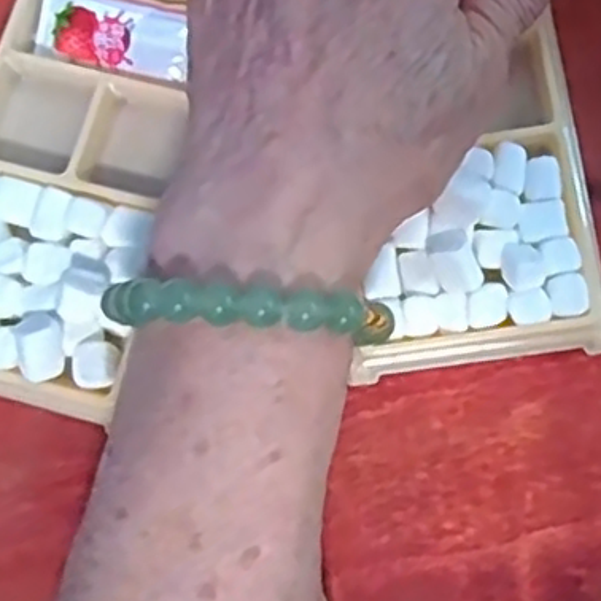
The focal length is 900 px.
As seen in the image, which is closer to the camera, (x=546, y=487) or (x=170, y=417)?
(x=170, y=417)

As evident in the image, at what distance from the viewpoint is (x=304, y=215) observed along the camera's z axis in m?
0.210

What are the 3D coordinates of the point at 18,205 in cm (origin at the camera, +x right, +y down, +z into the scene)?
(-8.2, -2.8, 26.9)

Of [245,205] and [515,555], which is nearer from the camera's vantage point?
[245,205]

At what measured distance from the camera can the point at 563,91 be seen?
0.260 m

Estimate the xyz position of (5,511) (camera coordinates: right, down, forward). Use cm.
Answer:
(-8.1, 5.7, 27.0)

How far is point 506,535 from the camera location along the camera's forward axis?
0.254 m

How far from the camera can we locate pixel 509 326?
25.0cm

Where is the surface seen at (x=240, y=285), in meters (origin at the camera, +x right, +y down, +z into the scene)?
(-0.013, -0.004, 0.206)

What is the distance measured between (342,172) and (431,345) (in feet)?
0.218

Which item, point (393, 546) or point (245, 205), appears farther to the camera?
point (393, 546)

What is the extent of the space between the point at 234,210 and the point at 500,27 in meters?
0.091

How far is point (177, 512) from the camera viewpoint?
0.209 m

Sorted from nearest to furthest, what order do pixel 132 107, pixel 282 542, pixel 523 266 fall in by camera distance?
pixel 282 542 → pixel 523 266 → pixel 132 107

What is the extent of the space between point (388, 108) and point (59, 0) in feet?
0.400

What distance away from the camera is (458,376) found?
260 mm

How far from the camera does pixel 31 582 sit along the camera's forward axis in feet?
0.871

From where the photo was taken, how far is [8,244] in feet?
0.876

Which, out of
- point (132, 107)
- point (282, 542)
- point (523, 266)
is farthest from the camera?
point (132, 107)

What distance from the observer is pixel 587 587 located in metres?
0.250

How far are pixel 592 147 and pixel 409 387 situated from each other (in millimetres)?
91

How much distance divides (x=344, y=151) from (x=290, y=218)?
0.021 meters

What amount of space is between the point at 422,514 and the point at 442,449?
18 mm
